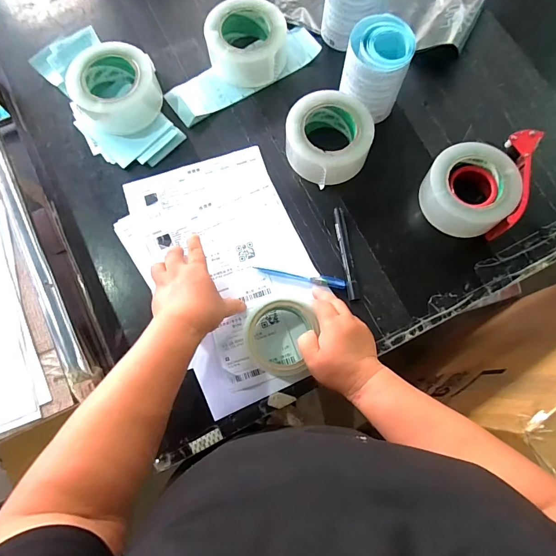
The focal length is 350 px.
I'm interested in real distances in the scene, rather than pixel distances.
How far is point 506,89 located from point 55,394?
81.7cm

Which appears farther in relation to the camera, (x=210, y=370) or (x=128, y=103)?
(x=128, y=103)

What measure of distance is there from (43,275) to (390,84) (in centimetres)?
51.9

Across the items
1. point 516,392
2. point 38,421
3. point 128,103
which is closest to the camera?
point 38,421

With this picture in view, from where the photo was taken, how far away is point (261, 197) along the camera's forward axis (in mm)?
545

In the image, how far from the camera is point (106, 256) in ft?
1.733

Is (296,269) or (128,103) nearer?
(296,269)

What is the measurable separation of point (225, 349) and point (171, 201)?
238mm

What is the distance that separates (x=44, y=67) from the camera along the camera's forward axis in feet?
2.017

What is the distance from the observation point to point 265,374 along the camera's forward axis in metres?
0.466

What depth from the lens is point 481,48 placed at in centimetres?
63.8

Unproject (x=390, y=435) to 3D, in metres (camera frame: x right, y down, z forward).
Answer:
(0.119, 0.167, 0.355)

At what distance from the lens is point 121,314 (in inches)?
19.88

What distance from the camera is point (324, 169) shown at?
518 mm

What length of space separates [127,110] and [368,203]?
392mm

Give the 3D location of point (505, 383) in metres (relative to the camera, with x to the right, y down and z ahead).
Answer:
(0.373, 0.174, 0.554)

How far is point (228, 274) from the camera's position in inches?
20.14

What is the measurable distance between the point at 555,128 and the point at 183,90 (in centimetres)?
61.2

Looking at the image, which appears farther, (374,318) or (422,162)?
(422,162)

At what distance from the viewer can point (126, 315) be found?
1.650ft

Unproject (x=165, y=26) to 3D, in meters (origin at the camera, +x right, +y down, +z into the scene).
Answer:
(-0.192, -0.429, 0.653)

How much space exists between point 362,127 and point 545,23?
19.36 inches

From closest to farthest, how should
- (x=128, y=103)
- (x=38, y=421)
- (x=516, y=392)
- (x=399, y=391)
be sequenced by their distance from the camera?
1. (x=399, y=391)
2. (x=38, y=421)
3. (x=516, y=392)
4. (x=128, y=103)
